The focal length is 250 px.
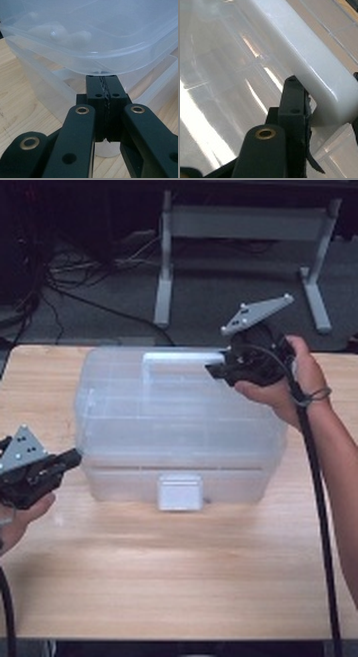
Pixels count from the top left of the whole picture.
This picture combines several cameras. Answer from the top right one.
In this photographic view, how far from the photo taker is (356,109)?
0.282ft

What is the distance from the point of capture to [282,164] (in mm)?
60

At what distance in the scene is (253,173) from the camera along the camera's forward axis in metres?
0.06

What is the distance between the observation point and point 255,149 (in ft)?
0.22

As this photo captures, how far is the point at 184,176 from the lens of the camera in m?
0.06

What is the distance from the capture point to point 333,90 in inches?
3.38

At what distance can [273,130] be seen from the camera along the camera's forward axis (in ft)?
0.24

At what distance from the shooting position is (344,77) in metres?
0.09
